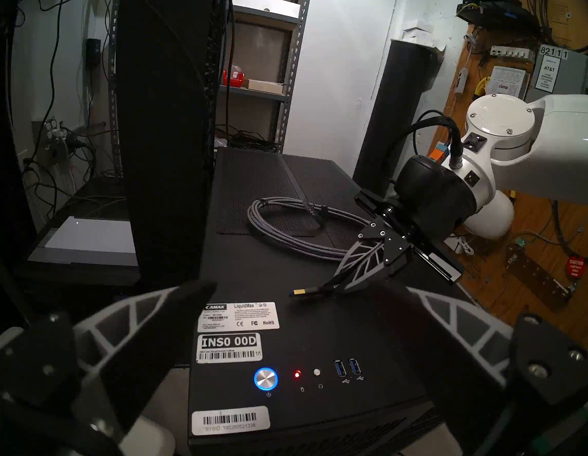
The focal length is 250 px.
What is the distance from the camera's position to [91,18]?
1042mm

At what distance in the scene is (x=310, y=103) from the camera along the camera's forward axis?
63.44 inches

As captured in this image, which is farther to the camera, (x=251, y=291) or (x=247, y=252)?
(x=247, y=252)

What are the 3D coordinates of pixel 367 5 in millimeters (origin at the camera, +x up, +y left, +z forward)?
(1410, -472, 1342)

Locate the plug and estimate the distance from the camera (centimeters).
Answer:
(302, 292), 25.4 centimeters

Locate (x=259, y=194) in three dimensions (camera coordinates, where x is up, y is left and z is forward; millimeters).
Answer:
(60, 62, 445)

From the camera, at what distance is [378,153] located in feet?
5.43

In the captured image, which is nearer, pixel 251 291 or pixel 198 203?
pixel 251 291

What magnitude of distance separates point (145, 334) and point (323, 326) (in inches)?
7.40

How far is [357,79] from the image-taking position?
1.59 metres

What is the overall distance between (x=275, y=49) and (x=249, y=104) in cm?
37.2

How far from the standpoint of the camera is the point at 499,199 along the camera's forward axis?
35.32 inches

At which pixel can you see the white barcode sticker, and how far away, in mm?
(229, 347), 198 mm

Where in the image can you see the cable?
[297, 227]

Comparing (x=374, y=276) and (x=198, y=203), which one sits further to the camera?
(x=198, y=203)

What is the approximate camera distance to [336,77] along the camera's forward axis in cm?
155.4

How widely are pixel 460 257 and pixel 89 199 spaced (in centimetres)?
172.8

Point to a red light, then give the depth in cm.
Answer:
(297,374), 19.0 cm

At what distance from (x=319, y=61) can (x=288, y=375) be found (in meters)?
1.75

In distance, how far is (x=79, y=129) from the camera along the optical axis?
4.040ft

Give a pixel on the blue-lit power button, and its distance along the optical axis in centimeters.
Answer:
(265,378), 18.2 centimeters

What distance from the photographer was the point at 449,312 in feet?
0.24
